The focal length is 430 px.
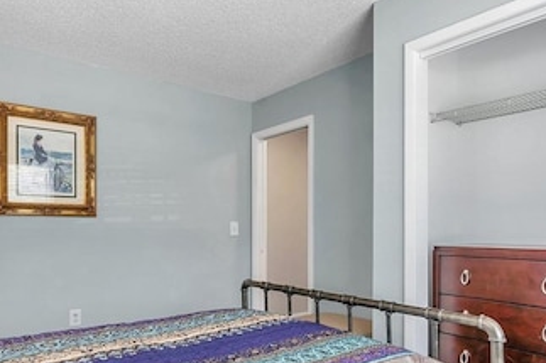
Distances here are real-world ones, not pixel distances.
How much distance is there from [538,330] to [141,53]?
10.0 ft

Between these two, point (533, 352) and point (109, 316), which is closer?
point (533, 352)

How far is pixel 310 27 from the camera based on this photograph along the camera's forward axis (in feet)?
9.57

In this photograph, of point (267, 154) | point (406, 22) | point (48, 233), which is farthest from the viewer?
point (267, 154)

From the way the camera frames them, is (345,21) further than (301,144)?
No

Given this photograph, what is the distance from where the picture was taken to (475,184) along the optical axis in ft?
9.25

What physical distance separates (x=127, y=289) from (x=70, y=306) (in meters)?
0.44

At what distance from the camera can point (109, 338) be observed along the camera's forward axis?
5.59 feet

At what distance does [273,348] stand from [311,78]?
2.75 metres

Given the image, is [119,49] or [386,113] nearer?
[386,113]

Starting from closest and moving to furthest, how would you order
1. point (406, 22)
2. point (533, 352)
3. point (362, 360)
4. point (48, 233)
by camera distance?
point (362, 360) < point (533, 352) < point (406, 22) < point (48, 233)

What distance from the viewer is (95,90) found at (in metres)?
3.54

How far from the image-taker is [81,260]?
132 inches

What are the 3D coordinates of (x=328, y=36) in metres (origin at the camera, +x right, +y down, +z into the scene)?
(0.38, -0.96, 3.04)

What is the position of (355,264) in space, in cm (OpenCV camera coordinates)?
(65, 66, 333)

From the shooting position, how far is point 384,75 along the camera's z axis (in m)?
2.52

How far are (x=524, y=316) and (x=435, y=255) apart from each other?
521 millimetres

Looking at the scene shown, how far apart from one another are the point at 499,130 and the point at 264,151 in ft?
7.38

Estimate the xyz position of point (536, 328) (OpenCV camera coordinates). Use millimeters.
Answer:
(1225, 688, 1919)

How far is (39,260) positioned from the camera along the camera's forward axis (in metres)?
3.18

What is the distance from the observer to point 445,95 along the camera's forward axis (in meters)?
2.98

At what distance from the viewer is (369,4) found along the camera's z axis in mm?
2633

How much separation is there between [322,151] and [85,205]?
1.94m
